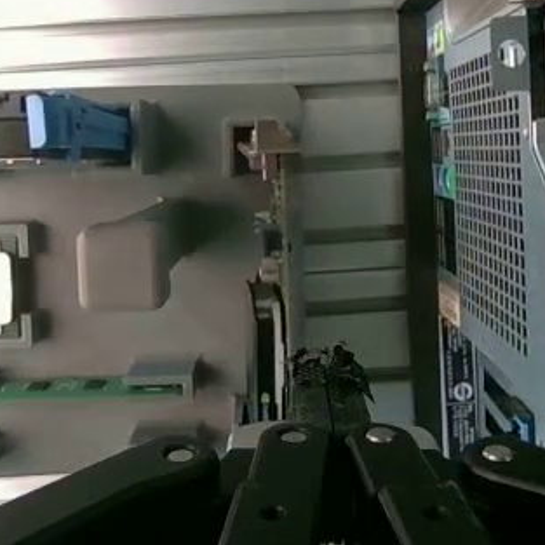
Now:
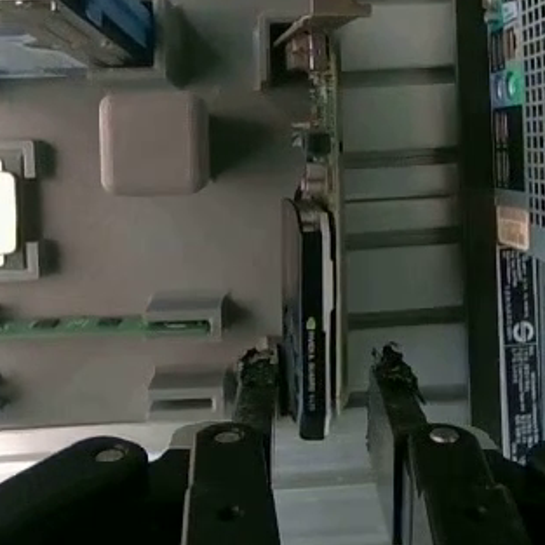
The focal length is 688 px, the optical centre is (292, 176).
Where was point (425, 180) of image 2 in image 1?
[379, 252]
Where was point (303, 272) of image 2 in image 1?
[258, 354]
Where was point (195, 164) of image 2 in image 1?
[156, 287]
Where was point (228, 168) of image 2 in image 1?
[201, 246]
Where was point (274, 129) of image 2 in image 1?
[240, 211]
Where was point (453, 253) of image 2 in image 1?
[402, 319]
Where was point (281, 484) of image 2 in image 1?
hidden
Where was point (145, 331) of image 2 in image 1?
[125, 394]
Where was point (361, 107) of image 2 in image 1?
[321, 188]
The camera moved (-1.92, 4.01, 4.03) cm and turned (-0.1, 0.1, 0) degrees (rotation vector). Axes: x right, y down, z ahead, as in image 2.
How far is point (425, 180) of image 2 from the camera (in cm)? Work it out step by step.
In image 1: (379, 252)
Lens distortion: small
Without the rotation = (379, 252) rotated by (0.1, -0.1, 0) degrees = (378, 251)
Shift in y = 251 - 180 = 71 px
Pixels from centre = 251 - 176 = 75 px
Depth = (focal length * move down - pixels from centre * move ahead) / shift = (688 * 4.01 - 75 * 4.03) / 71 = (2758.88 - 302.25) / 71 = 2456.63 / 71 = 34.6 cm
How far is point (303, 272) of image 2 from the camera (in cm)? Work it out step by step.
In image 1: (258, 354)
Lens distortion: small
Without the rotation = (258, 354) rotated by (0.1, -0.1, 0) degrees = (257, 353)
Shift in y = 353 - 272 = 81 px
Pixels from centre = 353 - 176 = 177 px
Depth = (focal length * move down - pixels from centre * move ahead) / shift = (688 * 4.01 - 177 * 4.03) / 81 = (2758.88 - 713.31) / 81 = 2045.57 / 81 = 25.3 cm
